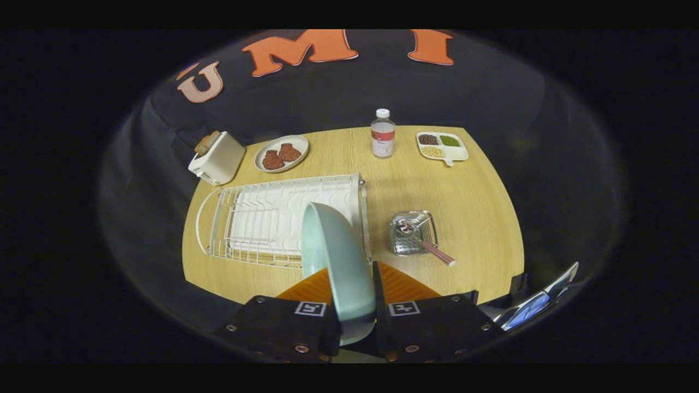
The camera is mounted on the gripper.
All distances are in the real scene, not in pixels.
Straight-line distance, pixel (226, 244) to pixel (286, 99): 57.5 cm.
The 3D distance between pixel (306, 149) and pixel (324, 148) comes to 6.1 cm.
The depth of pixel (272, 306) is 6.1 cm.
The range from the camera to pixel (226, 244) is 35.1 cm.
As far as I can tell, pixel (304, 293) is 8.5 cm from the camera.
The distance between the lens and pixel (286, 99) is 48.4 cm.
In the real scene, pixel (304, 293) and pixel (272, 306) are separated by 2.8 cm, point to point.
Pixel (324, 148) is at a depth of 48.4 cm.
